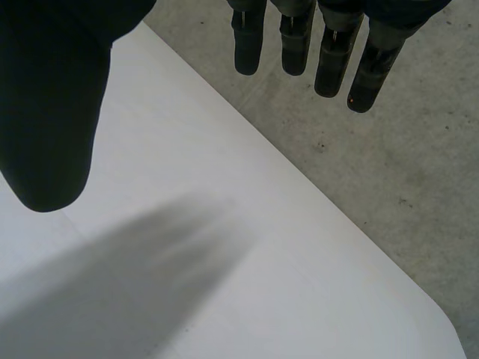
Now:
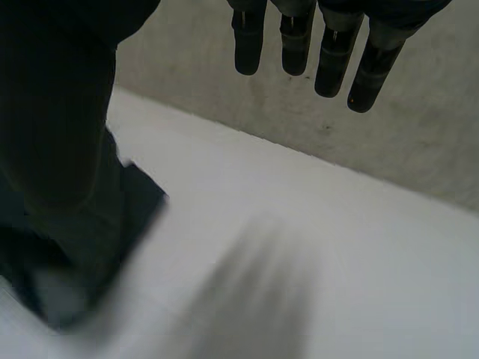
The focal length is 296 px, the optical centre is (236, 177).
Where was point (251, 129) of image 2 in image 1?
[251, 116]
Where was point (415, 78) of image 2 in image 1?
[421, 137]
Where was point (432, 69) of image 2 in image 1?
[439, 135]
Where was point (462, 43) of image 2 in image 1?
[475, 123]
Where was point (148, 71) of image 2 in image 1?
[177, 16]
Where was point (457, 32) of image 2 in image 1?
[476, 111]
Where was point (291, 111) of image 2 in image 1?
[296, 116]
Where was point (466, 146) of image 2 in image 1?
[436, 218]
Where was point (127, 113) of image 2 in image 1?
[138, 45]
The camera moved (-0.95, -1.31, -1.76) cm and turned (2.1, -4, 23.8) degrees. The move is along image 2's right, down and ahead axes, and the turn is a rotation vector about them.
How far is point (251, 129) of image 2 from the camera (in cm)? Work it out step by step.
Same point in image 1: (251, 116)
Lens distortion: small
Corrected for the turn = (251, 116) rotated by (-2.1, 4, -23.8) degrees = (247, 122)
Shift in y = 122 - 129 = -7 px, too small to triangulate
Estimated depth ≈ 73.6 cm
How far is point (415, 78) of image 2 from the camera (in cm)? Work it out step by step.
Same point in image 1: (421, 137)
Lens distortion: small
Corrected for the turn = (421, 137) rotated by (-2.1, 4, -23.8) degrees = (417, 68)
Shift in y = 68 - 78 = -10 px
Pixels from centre = 68 - 177 = -109 px
Depth = (focal length × move down - pixels from centre × move ahead) / shift = (296 × (-1.31) - (-109) × (-1.76)) / (-10) = (-387.76 - 191.84) / (-10) = -579.6 / (-10) = 58.0 cm
